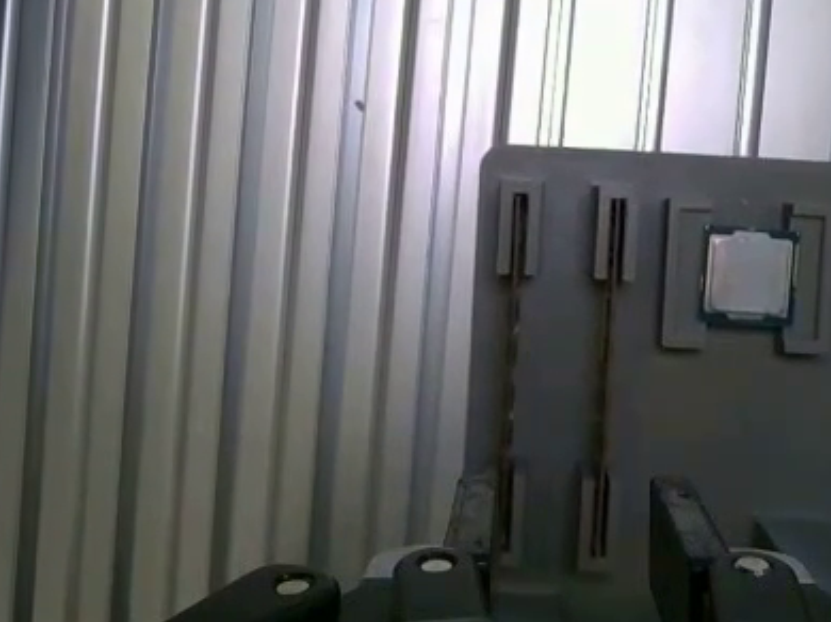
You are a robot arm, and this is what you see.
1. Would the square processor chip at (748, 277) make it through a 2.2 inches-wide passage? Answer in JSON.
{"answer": true}
